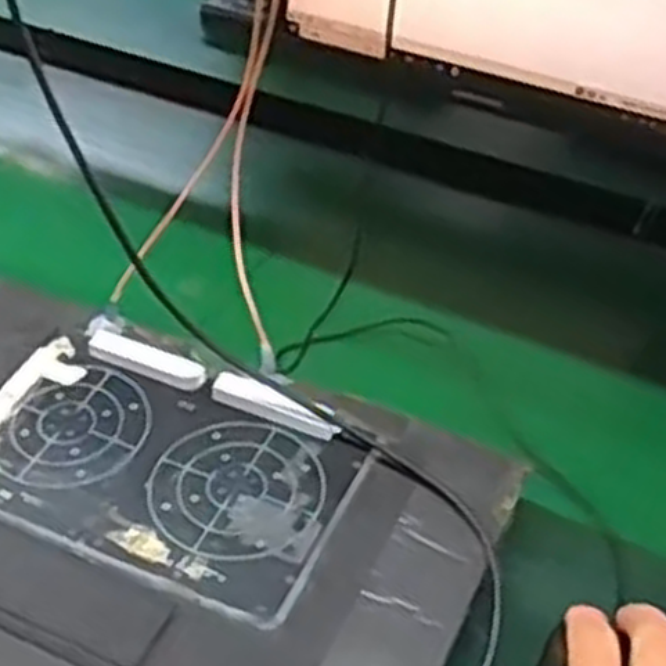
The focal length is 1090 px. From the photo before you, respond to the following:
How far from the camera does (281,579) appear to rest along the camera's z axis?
51.8 cm

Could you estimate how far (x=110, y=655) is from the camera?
19.14 inches

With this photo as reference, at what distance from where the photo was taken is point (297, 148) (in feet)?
3.126

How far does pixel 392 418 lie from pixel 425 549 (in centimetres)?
8.8

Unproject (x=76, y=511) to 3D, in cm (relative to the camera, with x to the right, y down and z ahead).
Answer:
(-13.0, 9.1, 54.5)

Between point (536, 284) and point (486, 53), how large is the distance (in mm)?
221

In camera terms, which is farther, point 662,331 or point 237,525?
point 662,331

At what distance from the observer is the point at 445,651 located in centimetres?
49.9

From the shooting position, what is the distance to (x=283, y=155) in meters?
0.959

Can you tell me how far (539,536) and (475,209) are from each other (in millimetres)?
416

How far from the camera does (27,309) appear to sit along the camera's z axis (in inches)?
25.93

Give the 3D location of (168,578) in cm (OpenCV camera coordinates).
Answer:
(-8.0, 11.8, 51.8)

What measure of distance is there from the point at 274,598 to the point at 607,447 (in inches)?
17.04

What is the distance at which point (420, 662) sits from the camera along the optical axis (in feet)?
1.623

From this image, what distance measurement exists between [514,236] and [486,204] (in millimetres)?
36

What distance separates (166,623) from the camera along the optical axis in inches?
19.67

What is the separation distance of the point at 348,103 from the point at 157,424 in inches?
16.51

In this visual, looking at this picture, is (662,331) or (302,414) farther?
(662,331)

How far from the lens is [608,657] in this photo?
0.470 meters

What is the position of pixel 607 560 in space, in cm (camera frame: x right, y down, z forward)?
(14.5, 12.1, 58.1)
